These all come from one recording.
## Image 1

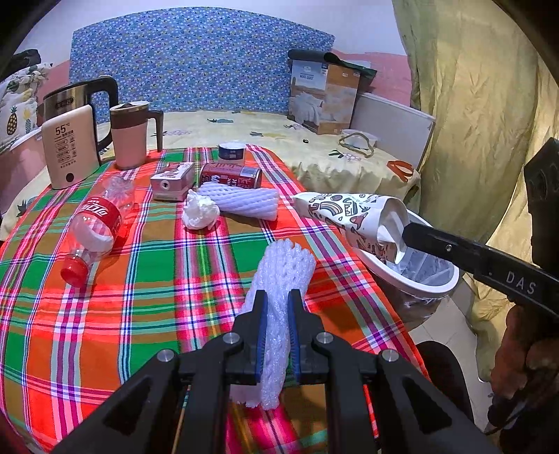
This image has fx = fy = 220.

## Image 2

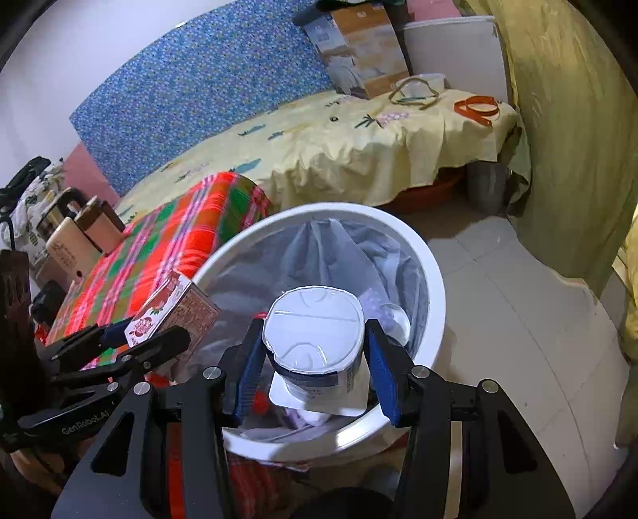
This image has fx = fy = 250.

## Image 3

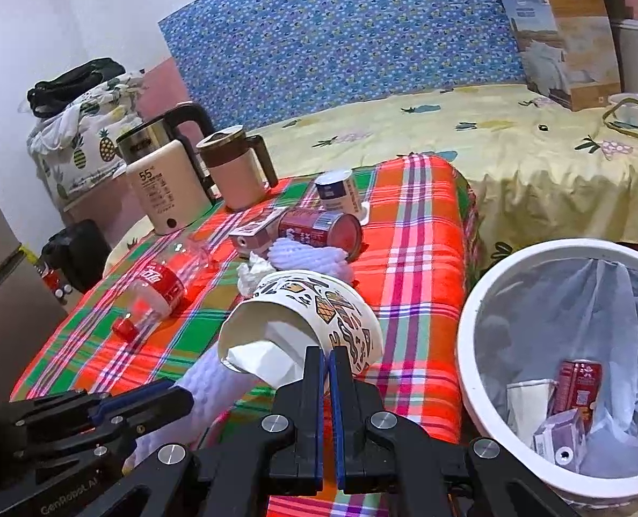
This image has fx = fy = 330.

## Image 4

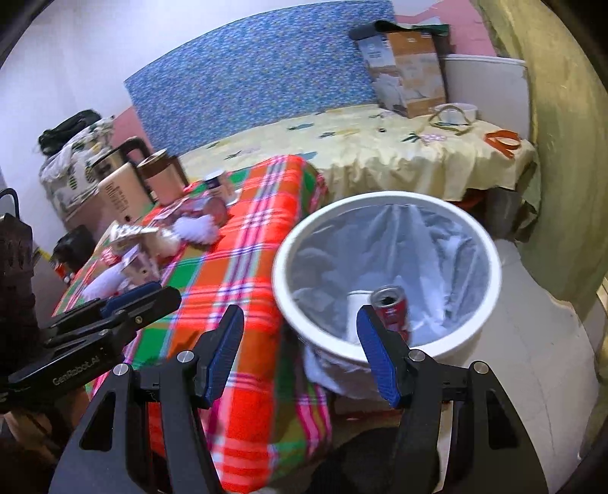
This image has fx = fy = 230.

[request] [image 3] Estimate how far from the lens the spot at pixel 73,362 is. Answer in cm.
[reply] 33.2 centimeters.
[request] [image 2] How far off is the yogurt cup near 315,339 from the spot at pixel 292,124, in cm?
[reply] 102.8 centimeters.
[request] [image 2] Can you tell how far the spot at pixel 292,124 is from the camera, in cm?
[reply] 91.6 centimeters.
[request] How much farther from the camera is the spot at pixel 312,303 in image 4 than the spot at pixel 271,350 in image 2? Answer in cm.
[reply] 17.3 centimeters.
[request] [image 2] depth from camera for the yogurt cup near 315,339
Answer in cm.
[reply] 10.3 centimeters.
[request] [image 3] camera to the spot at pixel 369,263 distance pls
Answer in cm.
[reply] 32.5 centimeters.
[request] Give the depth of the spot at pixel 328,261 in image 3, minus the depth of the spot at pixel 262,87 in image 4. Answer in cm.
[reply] -94.0 centimeters.
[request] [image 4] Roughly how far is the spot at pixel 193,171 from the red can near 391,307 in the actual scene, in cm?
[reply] 110.2 centimeters.
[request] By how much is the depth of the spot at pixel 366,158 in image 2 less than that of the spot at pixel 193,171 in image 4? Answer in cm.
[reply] 47.5 centimeters.
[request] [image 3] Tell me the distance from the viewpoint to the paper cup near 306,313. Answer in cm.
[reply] 13.5 centimeters.
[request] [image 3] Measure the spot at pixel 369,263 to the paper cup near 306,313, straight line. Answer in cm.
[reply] 19.8 centimeters.
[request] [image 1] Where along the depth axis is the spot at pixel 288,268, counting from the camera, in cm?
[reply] 14.0 centimeters.
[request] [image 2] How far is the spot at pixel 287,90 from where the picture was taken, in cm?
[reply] 119.0 centimeters.
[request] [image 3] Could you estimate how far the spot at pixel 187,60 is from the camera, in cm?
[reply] 140.2 centimeters.
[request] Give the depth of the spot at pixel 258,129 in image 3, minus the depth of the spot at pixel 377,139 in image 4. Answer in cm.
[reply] 82.8 centimeters.
